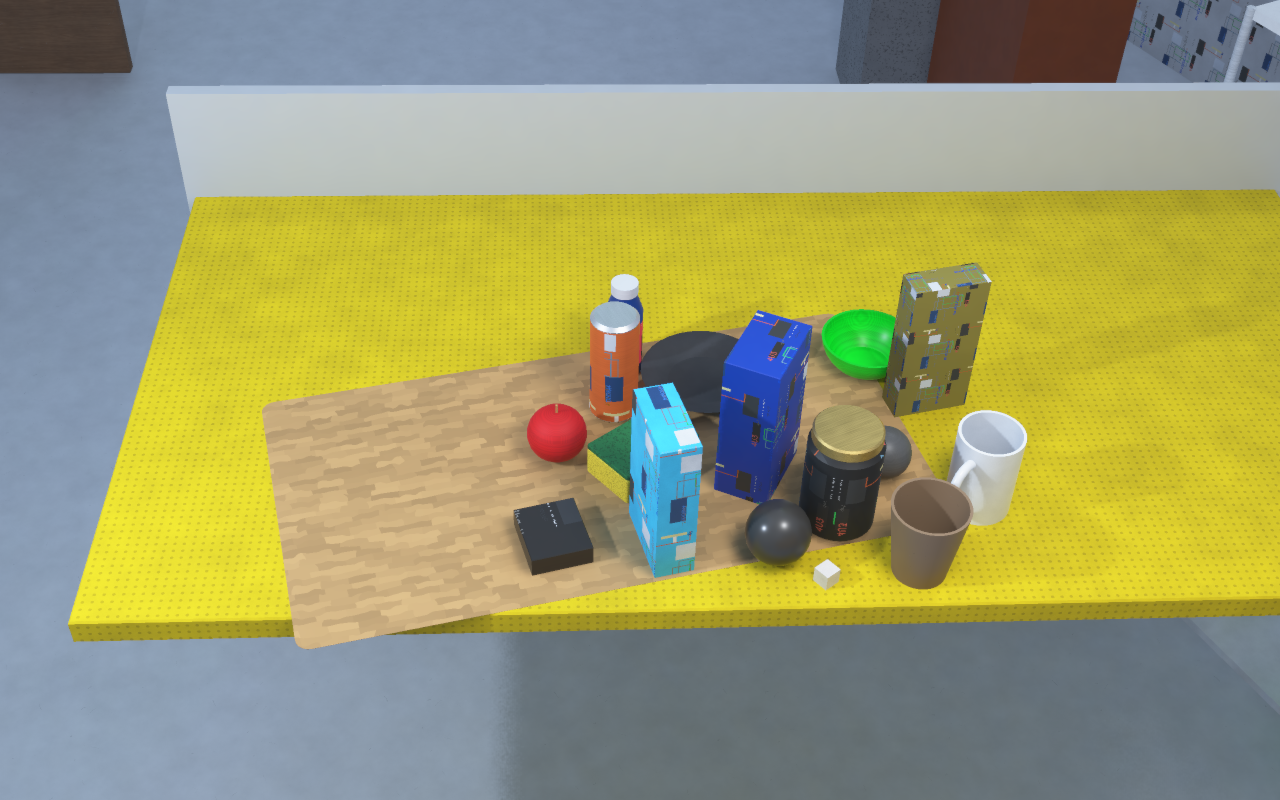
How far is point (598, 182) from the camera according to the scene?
201.0 centimetres

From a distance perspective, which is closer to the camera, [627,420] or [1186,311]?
[627,420]

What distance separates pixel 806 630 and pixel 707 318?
89.7 centimetres

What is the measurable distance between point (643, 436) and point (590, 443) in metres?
0.154

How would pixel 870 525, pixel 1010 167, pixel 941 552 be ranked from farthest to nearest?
pixel 1010 167, pixel 870 525, pixel 941 552

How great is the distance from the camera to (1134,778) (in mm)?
2356

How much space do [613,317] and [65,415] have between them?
1684 mm

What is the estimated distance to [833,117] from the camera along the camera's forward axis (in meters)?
1.962

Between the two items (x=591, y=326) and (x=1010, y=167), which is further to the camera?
(x=1010, y=167)

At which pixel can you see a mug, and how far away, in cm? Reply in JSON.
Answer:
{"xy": [986, 469], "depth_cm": 153.1}

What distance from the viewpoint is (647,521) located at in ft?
4.938

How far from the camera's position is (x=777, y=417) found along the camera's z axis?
1.516 metres

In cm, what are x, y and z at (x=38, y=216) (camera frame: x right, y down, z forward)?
(-133.4, -40.7, 339.5)

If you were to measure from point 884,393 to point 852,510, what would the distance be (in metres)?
0.236

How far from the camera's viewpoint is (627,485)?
1.575 meters

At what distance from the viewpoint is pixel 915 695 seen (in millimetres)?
2464

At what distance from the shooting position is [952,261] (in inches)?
75.93

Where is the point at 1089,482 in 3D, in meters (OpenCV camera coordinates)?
(0.480, 0.088, 1.635)
